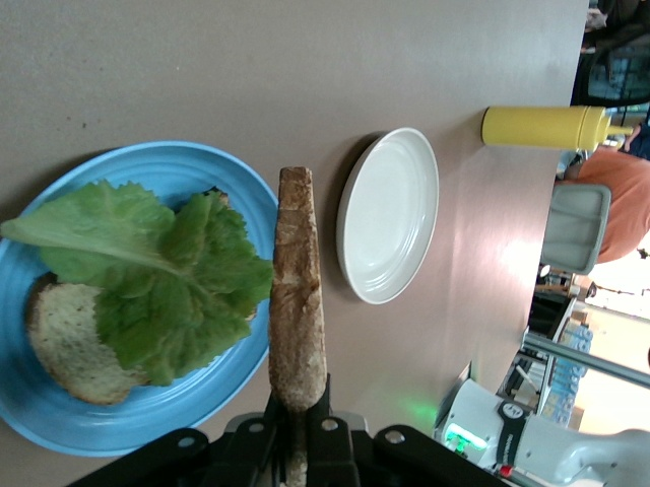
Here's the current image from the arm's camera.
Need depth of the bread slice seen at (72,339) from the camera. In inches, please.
Roughly 9 in.
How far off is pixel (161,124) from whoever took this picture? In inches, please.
Approximately 10 in.
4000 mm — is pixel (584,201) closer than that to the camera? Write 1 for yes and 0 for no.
1
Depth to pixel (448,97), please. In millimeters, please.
It's 544 mm away.
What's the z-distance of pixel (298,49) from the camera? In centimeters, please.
It's roughly 32 cm from the lens.
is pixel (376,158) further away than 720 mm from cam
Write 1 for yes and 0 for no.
0
